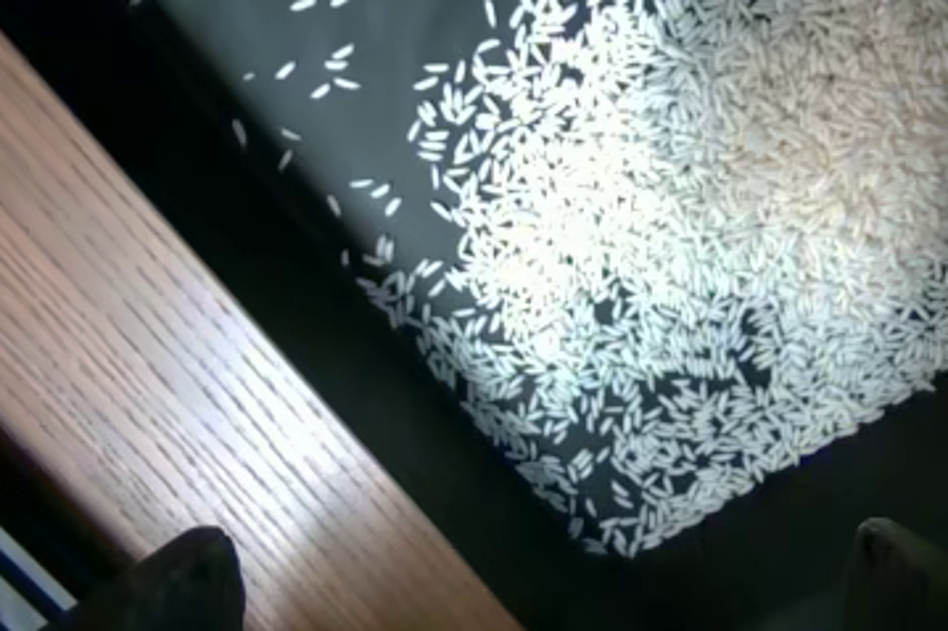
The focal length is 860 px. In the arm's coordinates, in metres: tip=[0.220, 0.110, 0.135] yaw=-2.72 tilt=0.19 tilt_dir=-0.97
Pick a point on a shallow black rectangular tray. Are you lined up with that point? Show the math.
Shallow black rectangular tray: pixel (621, 616)
Spot straight below the gripper: (555, 249)
Offset right in the image ≈ 0.021 m
Offset up in the image ≈ -0.105 m
Image right, in the arm's axes = (cos(yaw), sin(yaw)) = (cos(-2.72), sin(-2.72)) = (-0.912, -0.409)
Image up, in the arm's axes = (-sin(yaw), cos(yaw)) = (0.409, -0.912)
Move = offset right × image right + offset up × image up = 0.021 × (-0.912, -0.409) + (-0.105) × (0.409, -0.912) = (-0.062, 0.087) m
New position = tip + move = (0.220, 0.110) + (-0.062, 0.087) = (0.158, 0.197) m
Length of the move = √((-0.062)² + 0.087²) = 0.107 m
Lined up (within 0.02 m)? 0.107 ≥ 0.02, so no
